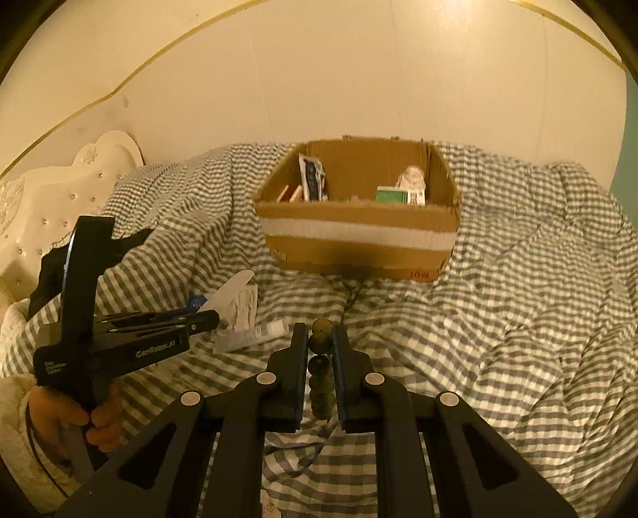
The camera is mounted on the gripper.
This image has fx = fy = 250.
<question>Estimate how far from the lens the point at [310, 175] is.
A) 411 mm
B) 847 mm</question>
<answer>A</answer>
<question>Which is at less depth: the point at [208, 344] or the point at [206, 289]?
A) the point at [208, 344]
B) the point at [206, 289]</question>
<answer>A</answer>
<question>I need the actual distance from the point at [206, 289] to the point at [413, 111], not the on-screen one.
A) 1133 mm
B) 583 mm</question>
<answer>B</answer>
<question>Tell me the distance between the camera and the point at [422, 244].
A) 300 mm
B) 600 mm</question>
<answer>A</answer>
<question>Find the depth of the point at [438, 327].
A) 45 mm
B) 144 mm
C) 256 mm
D) 81 mm</question>
<answer>C</answer>
<question>Which of these two is further from the camera: the point at [505, 278], the point at [413, 111]?
A) the point at [505, 278]
B) the point at [413, 111]</question>
<answer>B</answer>
